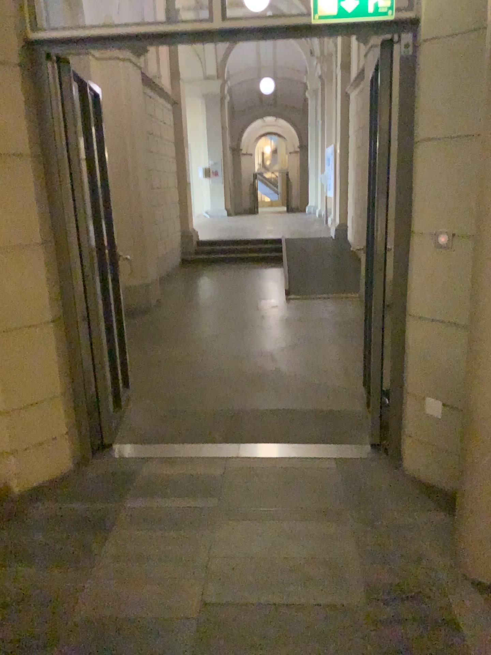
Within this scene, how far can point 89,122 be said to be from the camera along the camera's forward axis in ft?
10.1

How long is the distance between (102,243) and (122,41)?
3.84 ft

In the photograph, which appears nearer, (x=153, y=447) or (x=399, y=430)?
(x=399, y=430)

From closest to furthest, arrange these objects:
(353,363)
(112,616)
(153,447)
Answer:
(112,616)
(153,447)
(353,363)

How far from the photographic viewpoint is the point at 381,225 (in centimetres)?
304

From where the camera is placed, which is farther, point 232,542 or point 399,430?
point 399,430

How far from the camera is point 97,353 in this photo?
3.13 meters

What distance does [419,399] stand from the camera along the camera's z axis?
2.69 m

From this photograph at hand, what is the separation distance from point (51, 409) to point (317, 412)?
1.66m

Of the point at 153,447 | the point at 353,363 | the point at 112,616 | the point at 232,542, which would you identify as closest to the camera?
the point at 112,616

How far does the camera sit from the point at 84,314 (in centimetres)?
306

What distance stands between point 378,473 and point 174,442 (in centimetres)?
118

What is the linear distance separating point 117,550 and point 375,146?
2.30 meters

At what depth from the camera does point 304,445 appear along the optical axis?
310 centimetres

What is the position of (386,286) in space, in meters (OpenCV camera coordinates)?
(0.77, -0.18, 2.94)

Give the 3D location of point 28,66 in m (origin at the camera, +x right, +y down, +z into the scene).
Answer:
(-1.02, -1.19, 2.55)

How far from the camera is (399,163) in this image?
2631mm

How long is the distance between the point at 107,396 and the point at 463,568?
207 cm

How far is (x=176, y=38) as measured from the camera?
98.7 inches

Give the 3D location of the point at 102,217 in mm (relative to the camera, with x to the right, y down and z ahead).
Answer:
(-858, -620, 3270)

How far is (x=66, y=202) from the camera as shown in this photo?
278 cm

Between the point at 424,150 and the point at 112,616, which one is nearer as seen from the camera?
the point at 112,616

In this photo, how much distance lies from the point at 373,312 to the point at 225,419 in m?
1.15
